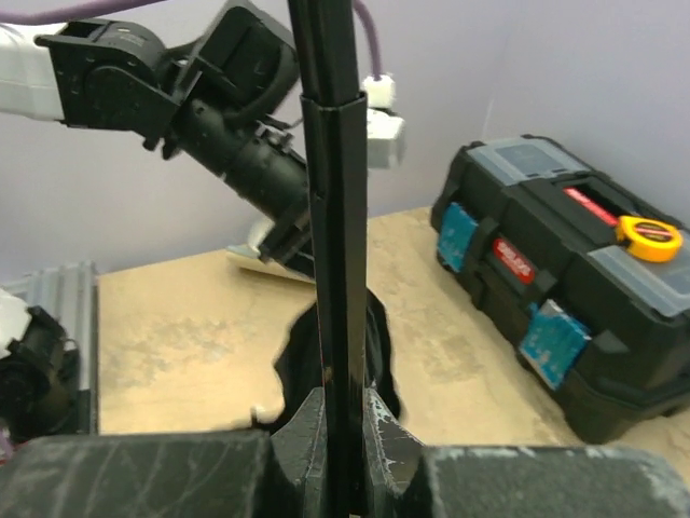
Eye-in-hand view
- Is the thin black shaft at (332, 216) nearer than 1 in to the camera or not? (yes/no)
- No.
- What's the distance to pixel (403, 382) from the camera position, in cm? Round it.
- Roughly 61 cm.
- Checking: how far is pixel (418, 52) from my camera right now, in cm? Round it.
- Roughly 76 cm.
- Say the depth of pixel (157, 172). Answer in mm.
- Roughly 722 mm.
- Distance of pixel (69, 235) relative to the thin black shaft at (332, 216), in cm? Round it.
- Roughly 79 cm.
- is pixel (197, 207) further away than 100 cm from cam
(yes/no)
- No.
